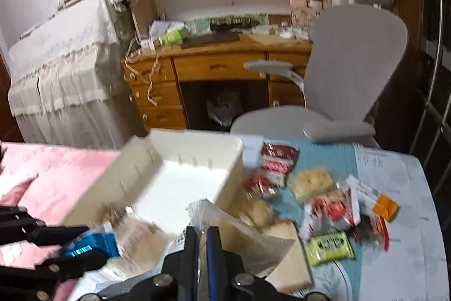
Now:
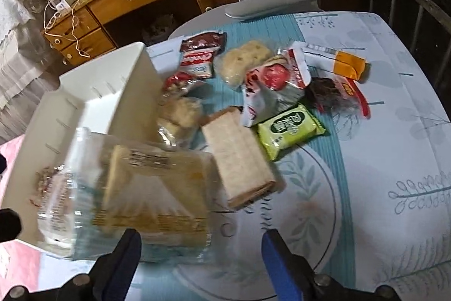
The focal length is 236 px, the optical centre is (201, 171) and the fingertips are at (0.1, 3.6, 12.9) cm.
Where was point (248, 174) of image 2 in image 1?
[292, 273]
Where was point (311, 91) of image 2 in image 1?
[355, 226]
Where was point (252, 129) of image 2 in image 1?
[306, 241]
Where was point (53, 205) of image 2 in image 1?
[124, 243]
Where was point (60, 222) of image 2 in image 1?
[128, 260]
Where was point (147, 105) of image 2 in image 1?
[230, 194]
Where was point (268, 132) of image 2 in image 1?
[315, 246]
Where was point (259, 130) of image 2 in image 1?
[310, 243]
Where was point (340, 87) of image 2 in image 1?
[374, 224]
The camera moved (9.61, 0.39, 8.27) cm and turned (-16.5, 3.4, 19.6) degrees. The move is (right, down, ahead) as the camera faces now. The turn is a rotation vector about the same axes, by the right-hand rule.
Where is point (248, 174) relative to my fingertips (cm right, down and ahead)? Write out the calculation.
Same point in image 1: (292, 273)
Lens distortion: too large to triangulate
Estimated depth ≈ 25.0 cm
Right of the camera = (x - centre x) * depth / focal length = (248 - 201) * 25.0 / 236 = 5.0 cm
Down from the camera = (y - centre y) * depth / focal length = (174 - 171) * 25.0 / 236 = 0.3 cm
Offset = (right, down, depth) - fingertips = (5.0, 0.3, 25.0) - (0.1, 3.6, 12.9) = (4.9, -3.3, 12.1) cm
Would closing now pinch that exact spot? no
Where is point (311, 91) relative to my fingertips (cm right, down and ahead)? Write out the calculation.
Same point in image 1: (355, 226)
Lens distortion: too large to triangulate
Estimated depth ≈ 25.4 cm
Right of the camera ≈ 13.5 cm
Down from the camera ≈ -9.7 cm
Offset = (right, down, depth) - fingertips = (13.5, -9.7, 25.4) - (0.1, 3.6, 12.9) = (13.4, -13.3, 12.5) cm
Would closing now pinch that exact spot? no
